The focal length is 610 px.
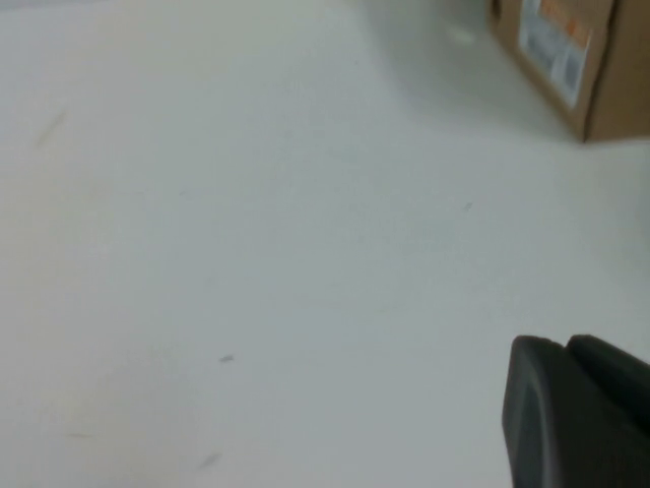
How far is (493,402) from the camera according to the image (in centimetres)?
24.9

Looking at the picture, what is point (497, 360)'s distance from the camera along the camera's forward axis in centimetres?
26.4
